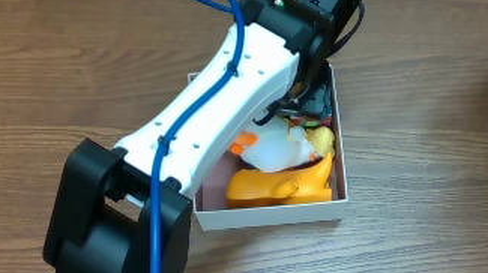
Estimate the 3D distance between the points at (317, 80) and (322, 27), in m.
0.179
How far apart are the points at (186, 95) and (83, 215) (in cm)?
11.9
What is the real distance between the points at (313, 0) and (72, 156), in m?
0.297
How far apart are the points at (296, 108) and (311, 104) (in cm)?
1.8
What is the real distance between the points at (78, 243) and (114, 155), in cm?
7.4
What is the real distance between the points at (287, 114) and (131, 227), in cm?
30.6
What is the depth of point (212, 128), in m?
0.517
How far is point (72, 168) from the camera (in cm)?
47.6
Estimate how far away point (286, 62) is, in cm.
57.2
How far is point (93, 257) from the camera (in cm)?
50.6
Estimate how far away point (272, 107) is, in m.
0.773
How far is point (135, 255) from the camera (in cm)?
48.5
